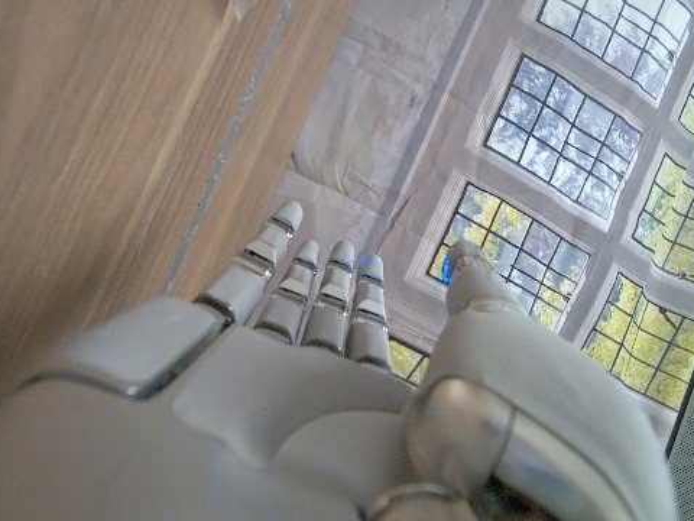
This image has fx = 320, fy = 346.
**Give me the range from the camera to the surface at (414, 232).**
about 22 inches

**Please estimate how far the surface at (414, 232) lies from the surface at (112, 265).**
about 18 inches

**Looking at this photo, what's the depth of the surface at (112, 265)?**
about 8 inches

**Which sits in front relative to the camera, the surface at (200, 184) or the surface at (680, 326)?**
the surface at (200, 184)

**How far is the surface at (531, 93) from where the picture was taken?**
about 23 inches

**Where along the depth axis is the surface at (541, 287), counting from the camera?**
about 23 inches

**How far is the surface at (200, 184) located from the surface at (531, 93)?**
about 23 inches

